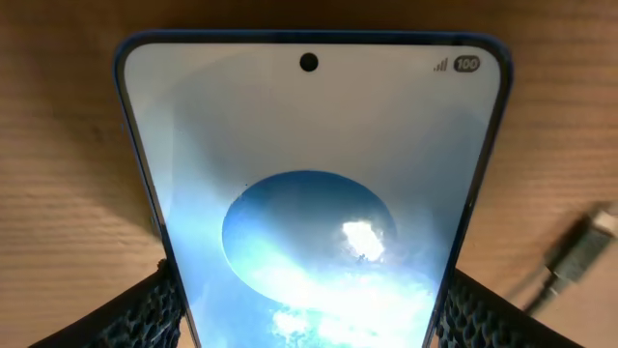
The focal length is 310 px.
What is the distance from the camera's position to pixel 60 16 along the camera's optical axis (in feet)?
0.212

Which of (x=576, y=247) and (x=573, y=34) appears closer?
(x=573, y=34)

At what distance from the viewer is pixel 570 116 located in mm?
91

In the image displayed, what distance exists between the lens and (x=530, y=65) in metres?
0.082

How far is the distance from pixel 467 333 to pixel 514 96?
64 millimetres

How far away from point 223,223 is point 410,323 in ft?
0.201

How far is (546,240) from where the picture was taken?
4.65 inches

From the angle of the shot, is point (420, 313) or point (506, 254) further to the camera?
point (506, 254)

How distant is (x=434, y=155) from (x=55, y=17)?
8.4 cm

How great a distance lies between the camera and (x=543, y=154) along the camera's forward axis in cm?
9.7

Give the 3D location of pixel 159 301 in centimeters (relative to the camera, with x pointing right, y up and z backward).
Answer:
(-3.9, -3.3, -8.1)

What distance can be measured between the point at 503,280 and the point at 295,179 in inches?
4.35

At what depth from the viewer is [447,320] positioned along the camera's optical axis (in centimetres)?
8.7

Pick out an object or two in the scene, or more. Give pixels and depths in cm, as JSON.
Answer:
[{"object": "phone", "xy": [309, 174], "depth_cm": 6.8}]

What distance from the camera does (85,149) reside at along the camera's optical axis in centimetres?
8.0

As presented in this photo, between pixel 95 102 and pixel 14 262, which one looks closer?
pixel 95 102

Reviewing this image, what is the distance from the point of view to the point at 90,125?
0.077 m

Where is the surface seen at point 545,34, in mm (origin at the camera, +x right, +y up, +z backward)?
(59, 35, -78)
